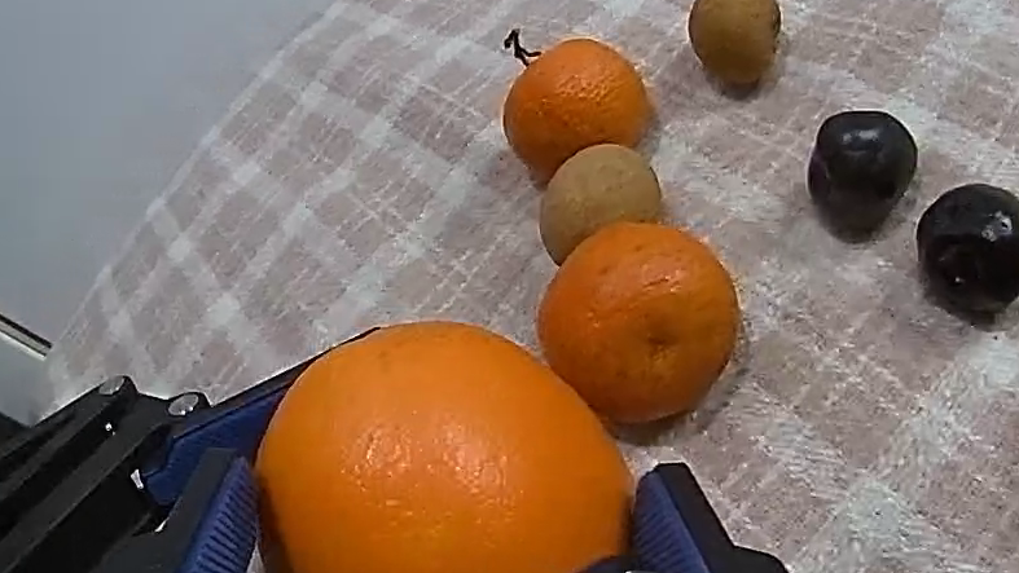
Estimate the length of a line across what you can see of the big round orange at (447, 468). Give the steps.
True size ≈ 5.6 cm
Endpoints: (266, 568), (580, 396)
Size in pixels = √((580 - 266)² + (568 - 396)²) = 358 px
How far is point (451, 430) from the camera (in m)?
0.11
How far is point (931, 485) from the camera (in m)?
0.12
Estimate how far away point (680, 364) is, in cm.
14.1
